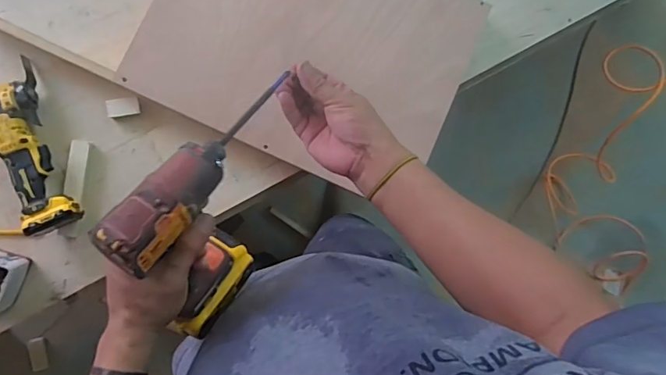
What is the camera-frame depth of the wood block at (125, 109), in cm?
87.7
